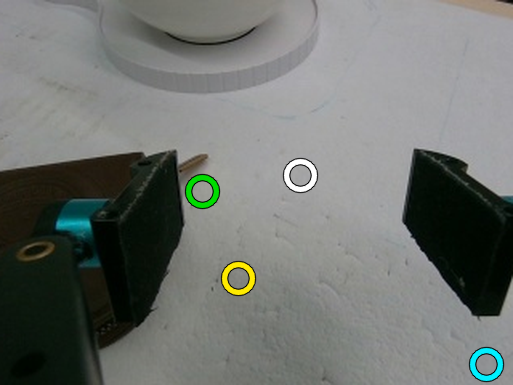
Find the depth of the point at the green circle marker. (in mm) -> 182 mm
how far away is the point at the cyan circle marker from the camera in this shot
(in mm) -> 130 mm
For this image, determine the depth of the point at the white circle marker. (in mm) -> 187 mm
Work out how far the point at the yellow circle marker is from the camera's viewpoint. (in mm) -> 154 mm
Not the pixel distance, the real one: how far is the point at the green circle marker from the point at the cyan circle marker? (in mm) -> 144 mm
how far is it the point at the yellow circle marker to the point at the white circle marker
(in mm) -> 65 mm
